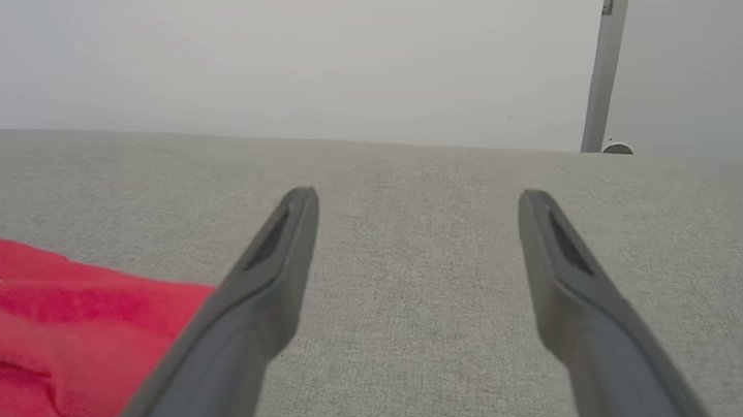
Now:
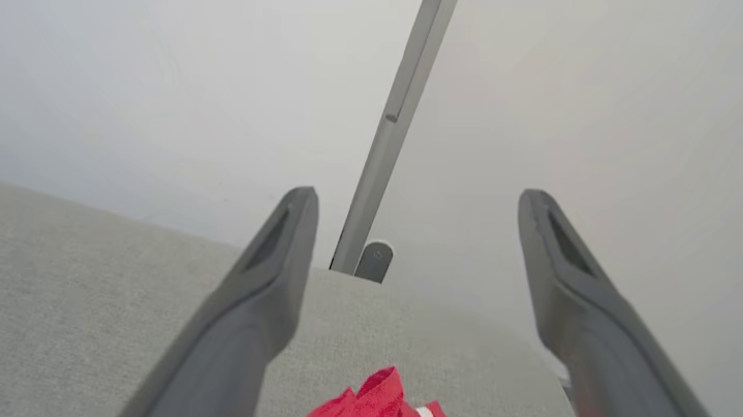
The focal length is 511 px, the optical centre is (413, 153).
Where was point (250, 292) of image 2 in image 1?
on the gripper
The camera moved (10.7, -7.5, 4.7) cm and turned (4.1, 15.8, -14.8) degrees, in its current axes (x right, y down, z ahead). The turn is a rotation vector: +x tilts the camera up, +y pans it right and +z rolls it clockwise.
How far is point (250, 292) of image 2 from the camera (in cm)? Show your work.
In image 1: it moves with the camera, so can't triangulate
Depth ≈ 7.9 cm
